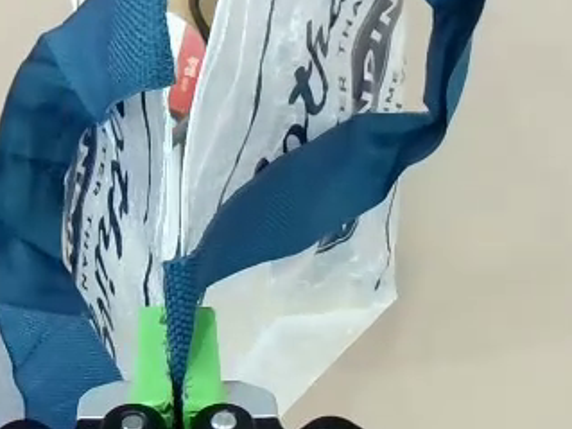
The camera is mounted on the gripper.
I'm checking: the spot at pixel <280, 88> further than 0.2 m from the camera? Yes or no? no
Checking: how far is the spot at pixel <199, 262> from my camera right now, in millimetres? 132 mm
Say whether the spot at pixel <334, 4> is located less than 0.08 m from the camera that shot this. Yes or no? no
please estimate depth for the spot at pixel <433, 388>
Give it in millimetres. 414 mm
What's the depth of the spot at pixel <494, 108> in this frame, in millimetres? 387 mm
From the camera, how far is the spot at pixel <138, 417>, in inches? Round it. 4 in
